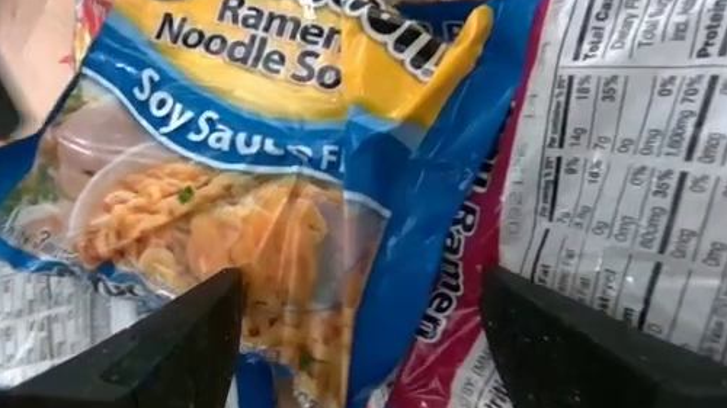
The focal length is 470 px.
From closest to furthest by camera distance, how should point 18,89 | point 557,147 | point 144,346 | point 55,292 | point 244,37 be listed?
point 144,346, point 557,147, point 244,37, point 55,292, point 18,89

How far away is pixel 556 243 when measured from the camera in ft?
0.298

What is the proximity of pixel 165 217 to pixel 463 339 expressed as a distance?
0.074m

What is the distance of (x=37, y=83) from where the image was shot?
1.022 ft

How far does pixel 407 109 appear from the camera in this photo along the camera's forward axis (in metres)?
0.098

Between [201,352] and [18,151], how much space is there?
0.091 m

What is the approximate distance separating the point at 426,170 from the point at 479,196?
1.2 centimetres

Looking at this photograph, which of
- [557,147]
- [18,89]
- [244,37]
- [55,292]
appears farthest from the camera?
[18,89]

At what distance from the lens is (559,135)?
0.283 feet

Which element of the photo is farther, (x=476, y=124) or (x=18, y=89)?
(x=18, y=89)

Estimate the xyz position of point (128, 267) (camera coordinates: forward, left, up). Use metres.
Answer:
(0.112, 0.059, -0.016)

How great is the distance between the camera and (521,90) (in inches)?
3.56

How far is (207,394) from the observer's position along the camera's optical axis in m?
0.077

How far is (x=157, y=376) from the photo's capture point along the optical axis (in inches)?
2.31

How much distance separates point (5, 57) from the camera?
340mm

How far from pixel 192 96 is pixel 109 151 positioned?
26 mm

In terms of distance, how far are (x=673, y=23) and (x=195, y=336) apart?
8.7 centimetres

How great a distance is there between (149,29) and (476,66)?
80 millimetres

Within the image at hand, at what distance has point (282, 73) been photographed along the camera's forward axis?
10.7 cm

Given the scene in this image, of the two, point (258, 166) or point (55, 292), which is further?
point (55, 292)

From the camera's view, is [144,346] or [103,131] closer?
[144,346]

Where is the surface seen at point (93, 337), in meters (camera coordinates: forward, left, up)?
(0.137, 0.083, -0.041)

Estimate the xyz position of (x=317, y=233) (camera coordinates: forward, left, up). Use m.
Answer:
(0.100, 0.010, -0.006)
